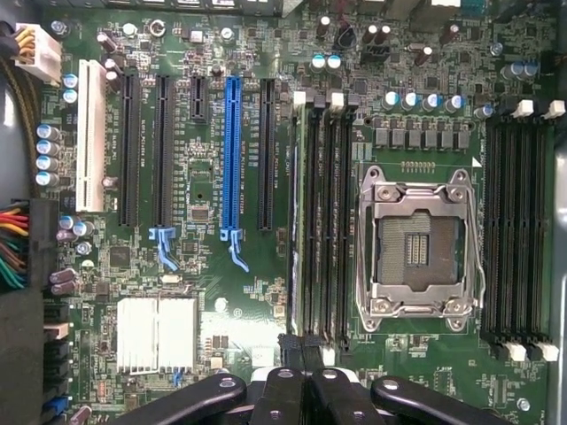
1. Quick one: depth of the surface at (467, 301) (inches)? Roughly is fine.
Approx. 9 inches.
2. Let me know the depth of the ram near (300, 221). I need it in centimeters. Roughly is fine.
Approx. 20 centimeters.
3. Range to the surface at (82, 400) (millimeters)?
Approx. 212 millimeters.
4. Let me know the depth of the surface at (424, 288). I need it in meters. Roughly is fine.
Approx. 0.22 meters.
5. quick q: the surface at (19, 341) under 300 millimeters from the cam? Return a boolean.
True
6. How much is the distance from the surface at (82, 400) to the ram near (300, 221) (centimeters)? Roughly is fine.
Approx. 17 centimeters.
